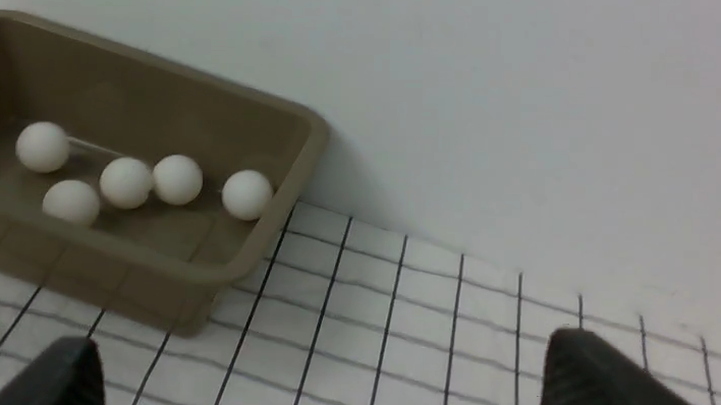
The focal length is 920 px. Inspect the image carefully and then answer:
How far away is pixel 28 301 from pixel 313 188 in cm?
23.6

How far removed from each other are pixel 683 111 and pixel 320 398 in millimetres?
310

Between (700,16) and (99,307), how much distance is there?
0.424 metres

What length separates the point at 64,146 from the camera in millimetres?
675

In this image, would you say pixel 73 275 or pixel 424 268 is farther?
pixel 424 268

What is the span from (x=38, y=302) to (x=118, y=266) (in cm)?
6.9

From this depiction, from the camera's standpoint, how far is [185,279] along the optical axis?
0.511 m

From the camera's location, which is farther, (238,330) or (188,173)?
(188,173)

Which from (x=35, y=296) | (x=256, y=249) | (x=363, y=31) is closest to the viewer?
(x=256, y=249)

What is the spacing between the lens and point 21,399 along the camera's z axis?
9.5cm

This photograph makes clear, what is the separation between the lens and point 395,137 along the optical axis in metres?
0.701

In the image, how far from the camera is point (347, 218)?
28.15 inches

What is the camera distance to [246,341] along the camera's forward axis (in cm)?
58.0

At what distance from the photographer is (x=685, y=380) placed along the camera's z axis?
63.3 centimetres

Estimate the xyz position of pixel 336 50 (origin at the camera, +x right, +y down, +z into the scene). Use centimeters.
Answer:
(-1.8, -11.2, 67.5)

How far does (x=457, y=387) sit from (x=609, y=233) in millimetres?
192

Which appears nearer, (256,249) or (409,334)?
(256,249)

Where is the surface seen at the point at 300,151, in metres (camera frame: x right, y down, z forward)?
(-0.042, -0.036, 0.644)

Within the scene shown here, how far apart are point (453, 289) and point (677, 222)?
0.168m

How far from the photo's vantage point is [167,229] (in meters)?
0.654

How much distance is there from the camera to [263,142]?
69.8 cm

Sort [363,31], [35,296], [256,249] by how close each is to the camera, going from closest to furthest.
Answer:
[256,249] < [35,296] < [363,31]

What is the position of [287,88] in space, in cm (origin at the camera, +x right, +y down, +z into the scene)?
(-5.5, -8.7, 69.8)
